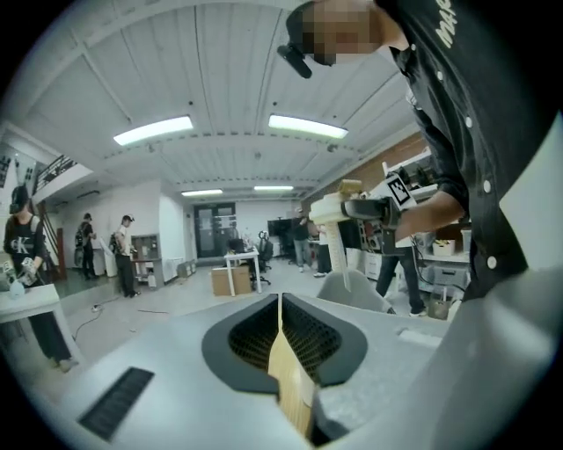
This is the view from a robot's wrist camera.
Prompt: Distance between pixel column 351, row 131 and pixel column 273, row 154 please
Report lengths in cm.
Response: 183.8 cm

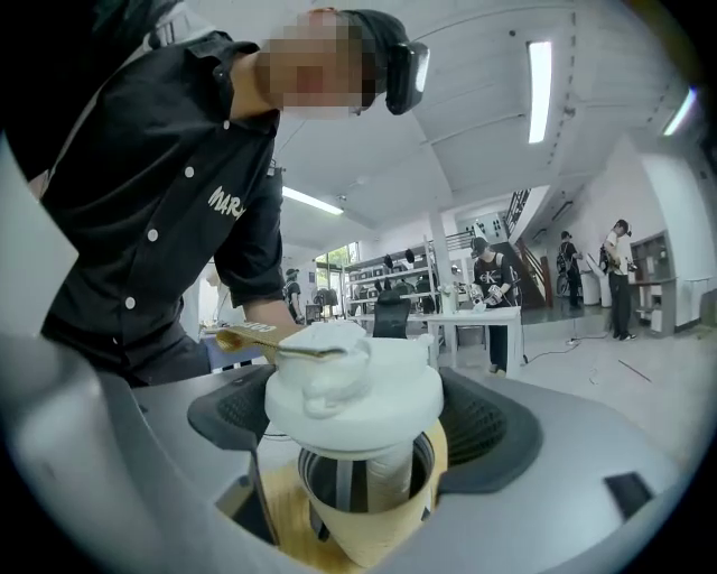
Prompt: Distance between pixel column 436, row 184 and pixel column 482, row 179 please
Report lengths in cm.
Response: 87.8 cm

